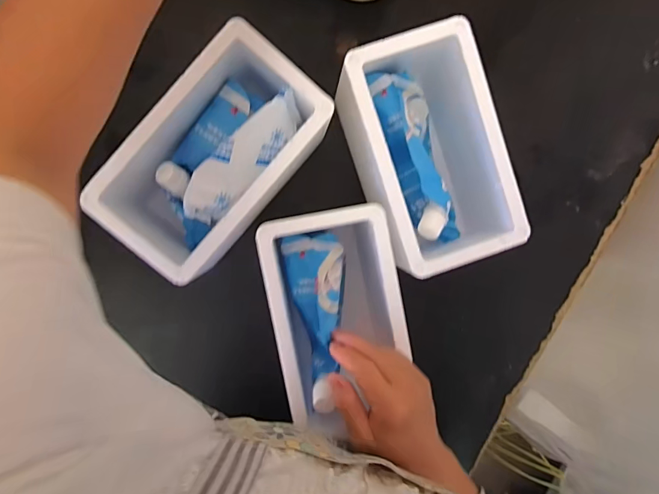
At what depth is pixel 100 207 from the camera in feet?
1.29

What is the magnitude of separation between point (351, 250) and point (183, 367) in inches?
10.15

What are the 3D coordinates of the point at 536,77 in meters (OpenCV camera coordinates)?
(0.264, -0.216, 0.544)

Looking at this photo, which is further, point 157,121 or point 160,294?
point 160,294

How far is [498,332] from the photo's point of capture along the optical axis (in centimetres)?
57.4

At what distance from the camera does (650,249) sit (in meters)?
0.65

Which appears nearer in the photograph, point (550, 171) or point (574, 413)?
point (550, 171)

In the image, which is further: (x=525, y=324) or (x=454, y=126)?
(x=525, y=324)

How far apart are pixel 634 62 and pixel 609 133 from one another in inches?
3.80

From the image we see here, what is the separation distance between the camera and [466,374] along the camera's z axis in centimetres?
57.8

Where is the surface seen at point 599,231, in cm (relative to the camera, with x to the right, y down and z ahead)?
(35.6, -2.0, 56.2)

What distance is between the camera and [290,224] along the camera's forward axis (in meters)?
0.41

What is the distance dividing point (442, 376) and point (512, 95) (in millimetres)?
381

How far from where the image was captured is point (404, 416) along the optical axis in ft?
1.17

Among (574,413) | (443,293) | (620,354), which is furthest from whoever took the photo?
(574,413)

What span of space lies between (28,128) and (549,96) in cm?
56.3

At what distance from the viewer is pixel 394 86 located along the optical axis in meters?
0.43

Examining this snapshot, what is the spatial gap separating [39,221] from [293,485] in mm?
209

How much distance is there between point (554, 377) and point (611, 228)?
0.36 meters

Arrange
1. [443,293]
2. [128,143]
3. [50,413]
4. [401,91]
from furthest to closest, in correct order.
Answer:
[443,293], [401,91], [128,143], [50,413]

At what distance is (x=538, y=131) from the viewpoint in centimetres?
55.5

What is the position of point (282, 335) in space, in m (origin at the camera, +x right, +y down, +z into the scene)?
(-0.045, 0.085, 0.413)

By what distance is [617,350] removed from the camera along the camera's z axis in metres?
0.70
